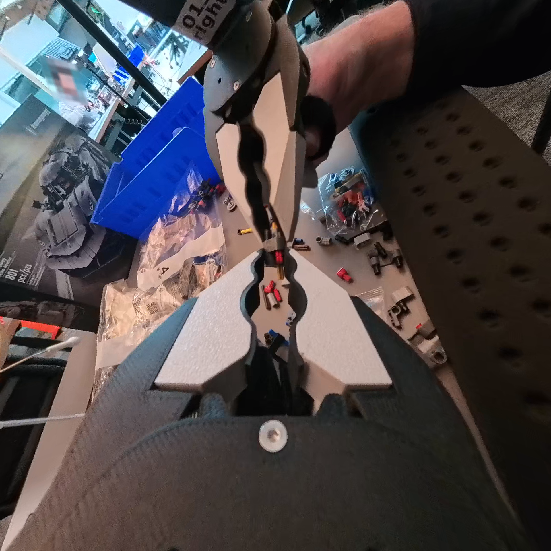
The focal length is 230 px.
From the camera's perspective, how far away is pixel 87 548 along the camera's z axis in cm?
3.6

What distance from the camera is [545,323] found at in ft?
0.401

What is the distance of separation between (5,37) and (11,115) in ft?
21.080

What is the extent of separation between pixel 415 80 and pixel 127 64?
1.454 meters

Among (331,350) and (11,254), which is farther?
(11,254)

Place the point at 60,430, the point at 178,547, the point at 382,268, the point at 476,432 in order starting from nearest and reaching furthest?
the point at 178,547 < the point at 476,432 < the point at 382,268 < the point at 60,430

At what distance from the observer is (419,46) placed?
19.4 cm

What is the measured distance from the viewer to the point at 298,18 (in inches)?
12.70

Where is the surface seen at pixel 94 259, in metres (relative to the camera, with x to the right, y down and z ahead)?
(-0.360, -0.031, 0.459)

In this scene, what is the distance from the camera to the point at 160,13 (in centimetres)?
14.1

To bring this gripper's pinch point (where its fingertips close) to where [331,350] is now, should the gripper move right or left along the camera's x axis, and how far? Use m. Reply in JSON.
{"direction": "right", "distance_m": 0.017}

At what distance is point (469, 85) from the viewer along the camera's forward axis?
8.59 inches

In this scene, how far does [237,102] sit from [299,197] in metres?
0.089

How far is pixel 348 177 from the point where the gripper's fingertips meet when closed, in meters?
0.163

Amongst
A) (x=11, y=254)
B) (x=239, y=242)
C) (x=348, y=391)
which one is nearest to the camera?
(x=348, y=391)

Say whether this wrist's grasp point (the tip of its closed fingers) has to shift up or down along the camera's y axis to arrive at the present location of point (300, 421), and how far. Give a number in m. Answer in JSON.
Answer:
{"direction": "down", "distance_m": 0.048}

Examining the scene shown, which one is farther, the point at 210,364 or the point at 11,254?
the point at 11,254

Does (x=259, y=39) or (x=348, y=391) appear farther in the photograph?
(x=259, y=39)

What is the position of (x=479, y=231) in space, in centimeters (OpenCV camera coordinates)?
(13.7, -2.9, 15.5)

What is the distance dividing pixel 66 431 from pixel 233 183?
517mm

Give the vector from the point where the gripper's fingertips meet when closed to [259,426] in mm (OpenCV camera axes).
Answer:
(-4, 49, -101)

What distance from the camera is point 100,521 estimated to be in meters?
0.039

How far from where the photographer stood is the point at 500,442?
0.385ft

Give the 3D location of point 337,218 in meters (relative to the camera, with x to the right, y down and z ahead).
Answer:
(0.065, -0.060, 0.242)

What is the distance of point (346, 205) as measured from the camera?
247 millimetres

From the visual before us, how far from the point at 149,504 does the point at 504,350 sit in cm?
17.1

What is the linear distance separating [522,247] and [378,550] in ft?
0.588
